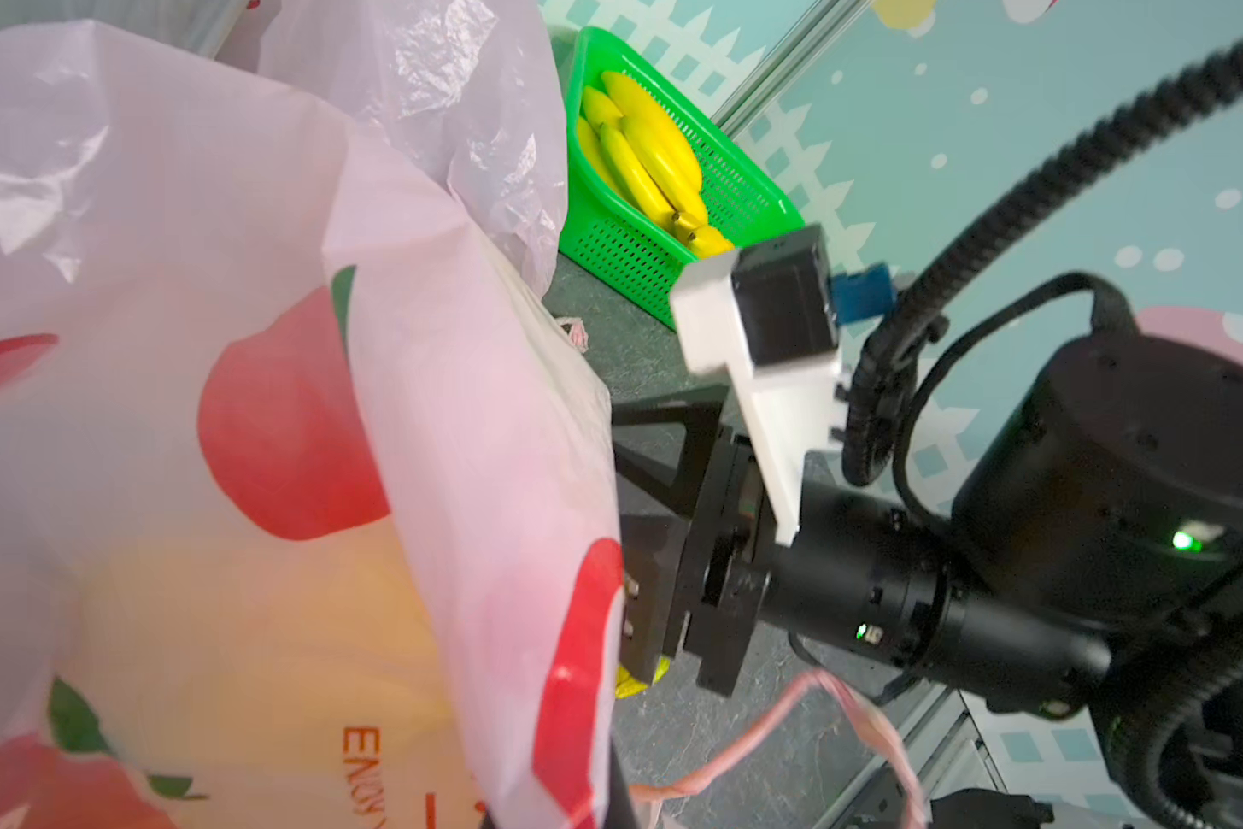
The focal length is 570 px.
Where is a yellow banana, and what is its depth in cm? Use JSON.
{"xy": [635, 100], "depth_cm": 60.7}
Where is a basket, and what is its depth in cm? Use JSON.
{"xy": [629, 253], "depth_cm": 53.8}
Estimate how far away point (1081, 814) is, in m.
0.358
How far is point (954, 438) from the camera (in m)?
0.665
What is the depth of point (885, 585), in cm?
20.0
